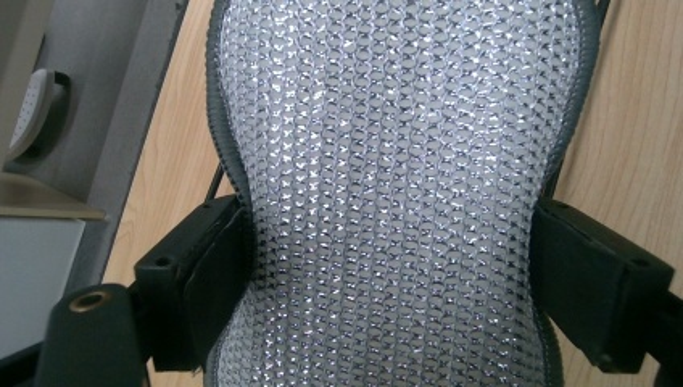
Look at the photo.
Depth comparison of the spot at (155, 99) and the spot at (401, 334): the farther is the spot at (155, 99).
The distance between the lens and the spot at (456, 207) is 8 cm.
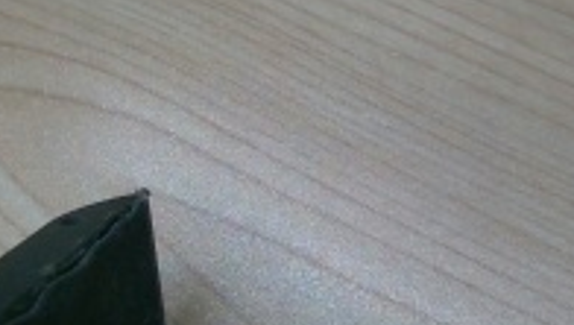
Depth comparison of the spot at (185, 253) and the spot at (71, 229): the farther is the spot at (185, 253).
The distance between the lens and the spot at (546, 74) is 11 cm.
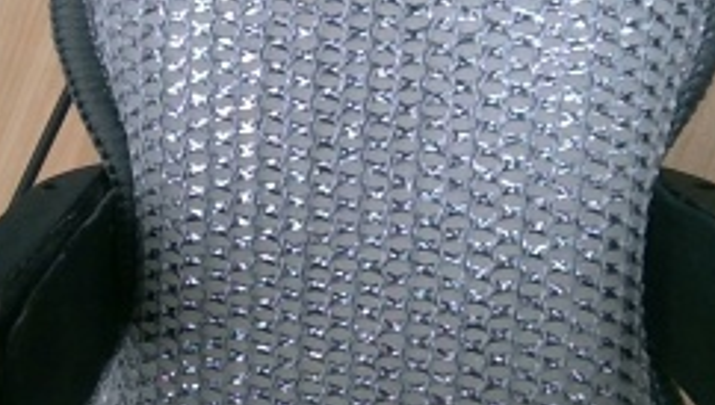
The distance between the lens and the spot at (486, 54) is 8 cm.
